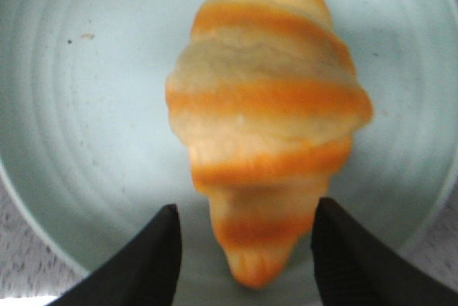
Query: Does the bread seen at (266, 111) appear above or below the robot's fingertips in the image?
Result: above
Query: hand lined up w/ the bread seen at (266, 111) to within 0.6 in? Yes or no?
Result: no
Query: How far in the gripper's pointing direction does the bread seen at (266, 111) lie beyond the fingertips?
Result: ~2.2 cm
